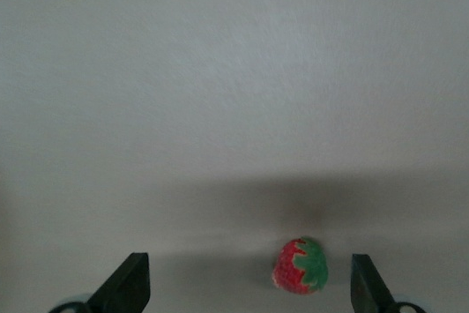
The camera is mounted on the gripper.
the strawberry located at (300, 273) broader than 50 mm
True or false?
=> False
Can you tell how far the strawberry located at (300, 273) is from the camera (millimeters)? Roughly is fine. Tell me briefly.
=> The depth is 189 mm.
